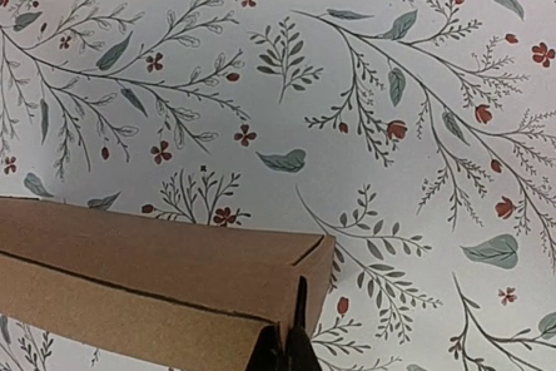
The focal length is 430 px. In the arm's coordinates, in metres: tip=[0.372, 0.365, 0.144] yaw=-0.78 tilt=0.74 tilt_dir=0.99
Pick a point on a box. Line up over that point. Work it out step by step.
Box: at (168, 293)
Where the gripper would land: (325, 291)
Error right in the image ≈ -0.026 m
Error up in the image ≈ 0.012 m
Image right, in the arm's axes = (cos(yaw), sin(yaw)) = (cos(-0.78), sin(-0.78)) = (0.711, -0.703)
Image up, in the arm's axes = (-sin(yaw), cos(yaw)) = (0.703, 0.711)
Move = error right × image right + error up × image up = -0.026 × (0.711, -0.703) + 0.012 × (0.703, 0.711) = (-0.010, 0.027) m
Target = tip + move = (0.372, 0.365) + (-0.010, 0.027) = (0.362, 0.392) m
Distance to move = √((-0.010)² + 0.027²) = 0.029 m
Lined up before moving (within 0.02 m)? 0.029 ≥ 0.02, so no
